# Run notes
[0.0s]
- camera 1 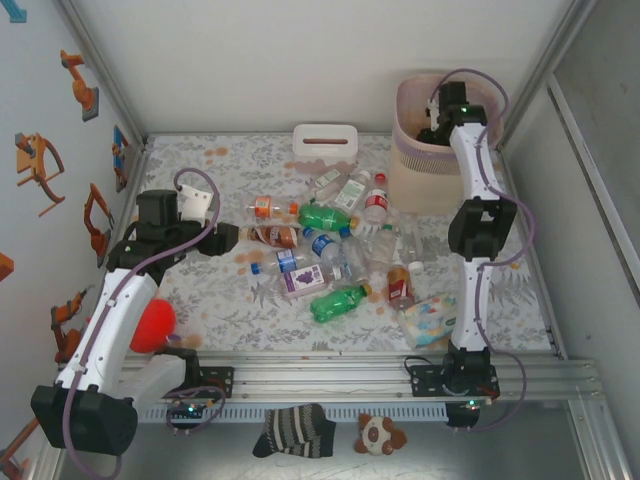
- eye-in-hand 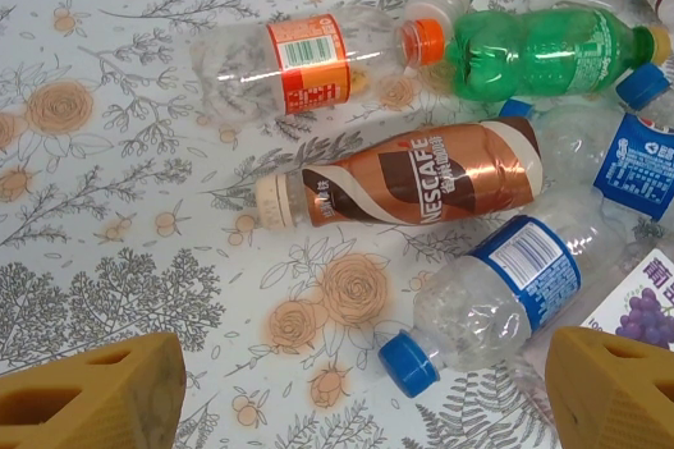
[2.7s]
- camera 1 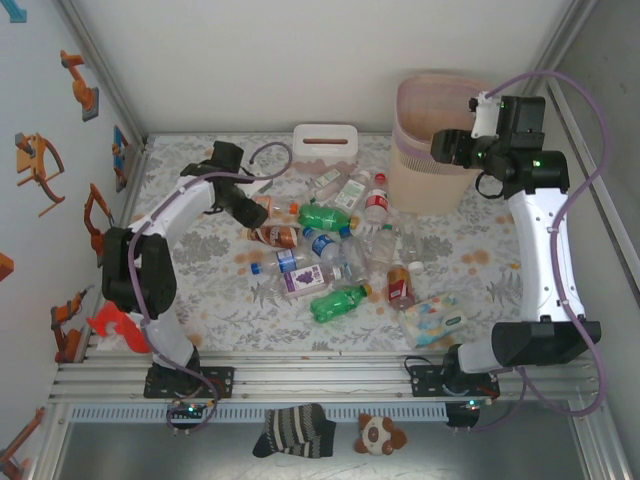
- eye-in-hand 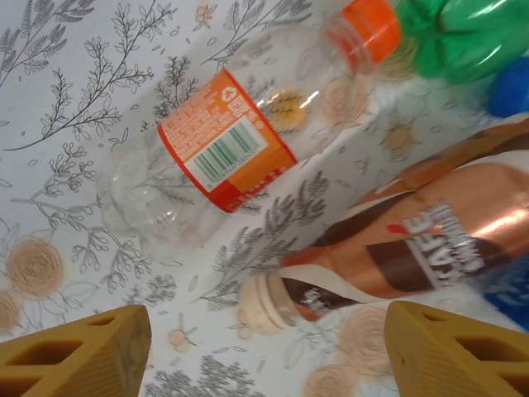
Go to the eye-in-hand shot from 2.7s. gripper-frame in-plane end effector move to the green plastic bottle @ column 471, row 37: 8.7 cm to the right and 7.5 cm up
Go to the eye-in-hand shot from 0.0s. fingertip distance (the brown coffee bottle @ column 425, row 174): 19.1 cm
